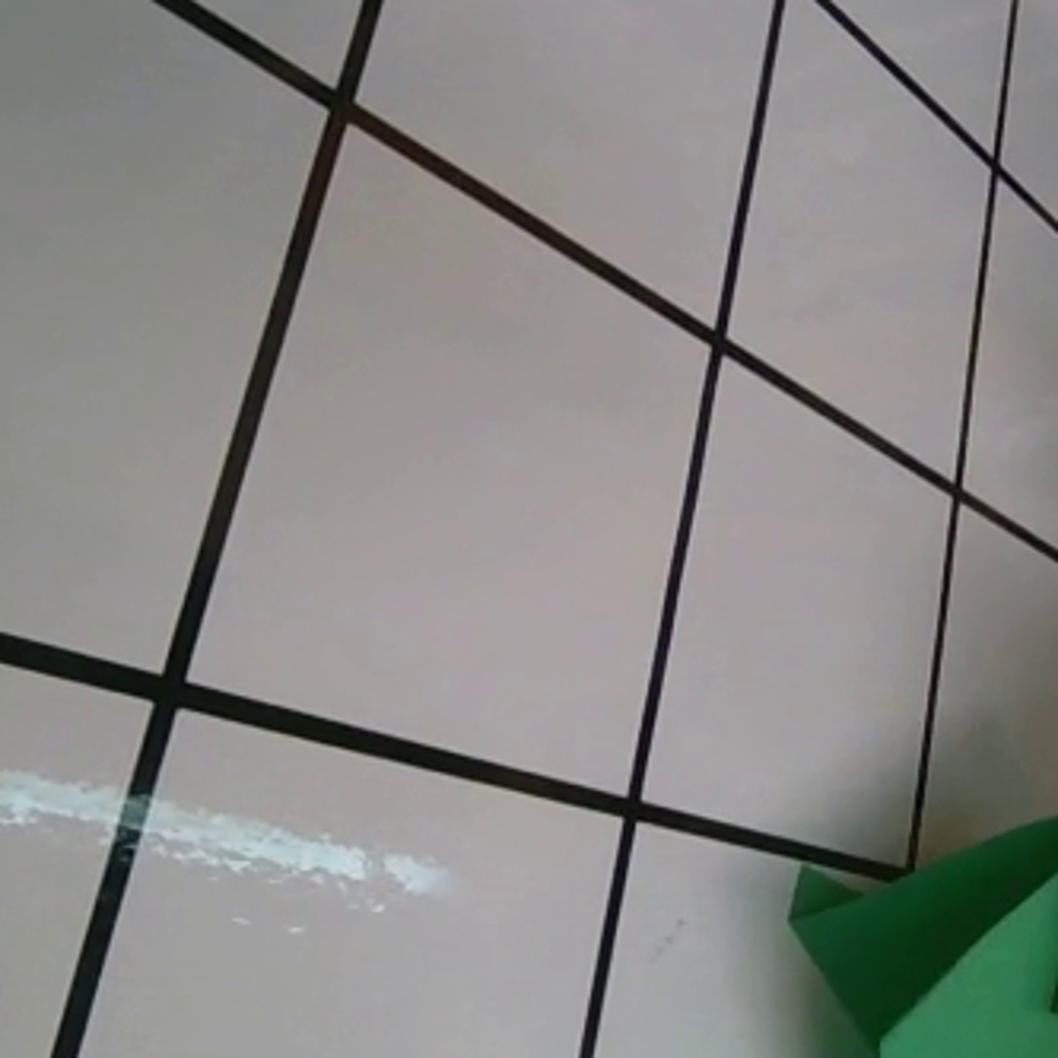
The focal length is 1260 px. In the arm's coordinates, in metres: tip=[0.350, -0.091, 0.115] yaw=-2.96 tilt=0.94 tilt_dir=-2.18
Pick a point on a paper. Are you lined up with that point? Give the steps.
Paper: pixel (945, 961)
Where the gripper would land if it went straight down: (40, 805)
Error right in the image ≈ 0.186 m
Error up in the image ≈ -0.046 m
Image right, in the arm's axes = (cos(yaw), sin(yaw)) = (cos(-2.96), sin(-2.96)) = (-0.984, -0.181)
Image up, in the arm's axes = (-sin(yaw), cos(yaw)) = (0.181, -0.984)
Move = error right × image right + error up × image up = 0.186 × (-0.984, -0.181) + (-0.046) × (0.181, -0.984) = (-0.191, 0.012) m
Target = tip + move = (0.350, -0.091) + (-0.191, 0.012) = (0.159, -0.079) m
Length of the move = √((-0.191)² + 0.012²) = 0.191 m
Lined up (within 0.02 m)? 0.191 ≥ 0.02, so no
